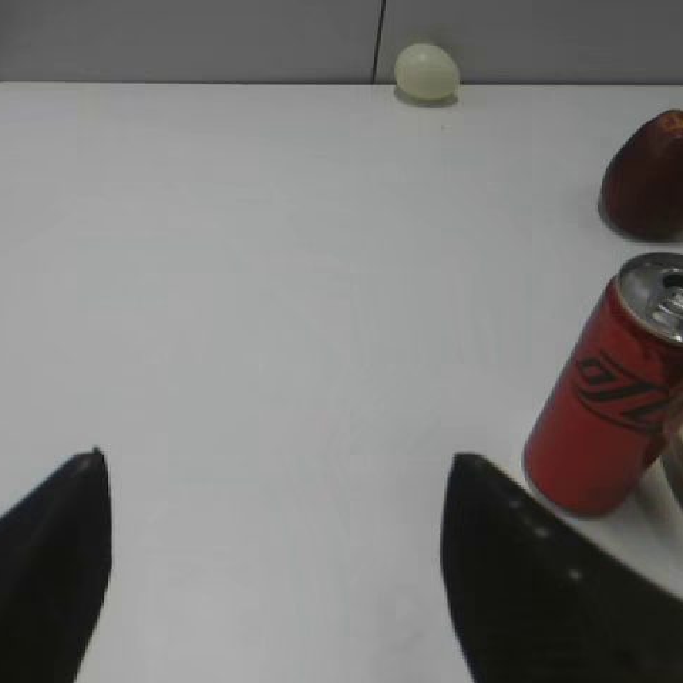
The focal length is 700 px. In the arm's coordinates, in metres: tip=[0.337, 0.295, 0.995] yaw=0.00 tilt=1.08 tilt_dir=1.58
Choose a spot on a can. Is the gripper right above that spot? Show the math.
Can: at (623, 387)
Where the gripper would land: below the image
Gap right in the image ≈ 0.145 m
Gap up in the image ≈ 0.117 m
Image right, in the arm's axes = (cos(yaw), sin(yaw)) = (cos(0.00), sin(0.00)) = (1.000, 0.000)
Image up, in the arm's axes = (-sin(yaw), cos(yaw)) = (0.000, 1.000)
Move = gap right * image right + gap up * image up = 0.145 * (1.000, 0.000) + 0.117 * (0.000, 1.000) = (0.145, 0.117) m
New position = tip + move = (0.337, 0.295) + (0.145, 0.117) = (0.482, 0.412) m
Length of the move = sqrt(0.145^2 + 0.117^2) = 0.186 m
Lined up (within 0.02 m)? 0.186 >= 0.02, so no
